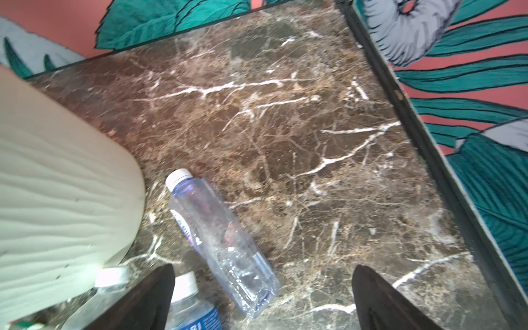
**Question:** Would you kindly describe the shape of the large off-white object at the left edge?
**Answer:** It looks rounded, with a curved side and fine ridges.

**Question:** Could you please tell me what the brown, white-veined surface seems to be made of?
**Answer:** It seems to be made of marble or a marble-look material.

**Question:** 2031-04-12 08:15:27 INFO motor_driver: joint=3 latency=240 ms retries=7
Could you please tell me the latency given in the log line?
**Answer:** 240 ms

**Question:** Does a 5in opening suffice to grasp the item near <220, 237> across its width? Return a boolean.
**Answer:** true

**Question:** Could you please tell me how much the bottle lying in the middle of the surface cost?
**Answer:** I'm sorry, but I can't tell its price from the photo.

